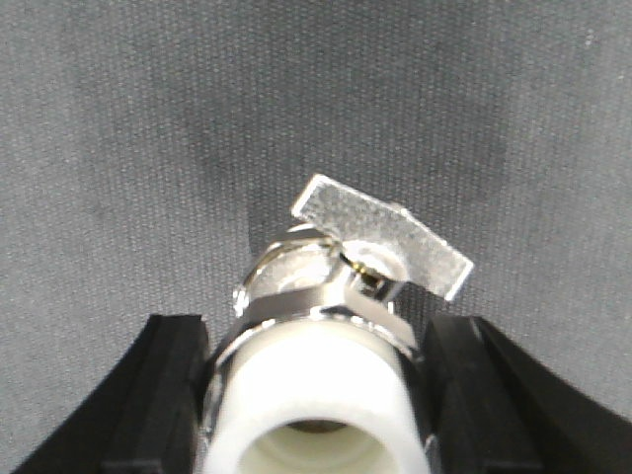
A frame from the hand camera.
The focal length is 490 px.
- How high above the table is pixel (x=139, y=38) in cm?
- 0.0 cm
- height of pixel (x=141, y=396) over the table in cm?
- 8.9 cm
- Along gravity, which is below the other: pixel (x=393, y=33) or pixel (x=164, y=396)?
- Pixel (x=393, y=33)
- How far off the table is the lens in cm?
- 16.0 cm
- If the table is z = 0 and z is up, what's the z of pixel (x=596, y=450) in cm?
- 10.3 cm
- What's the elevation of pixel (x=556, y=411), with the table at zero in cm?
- 9.5 cm
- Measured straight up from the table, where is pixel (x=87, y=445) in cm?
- 10.0 cm
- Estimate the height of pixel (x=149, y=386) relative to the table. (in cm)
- 8.7 cm
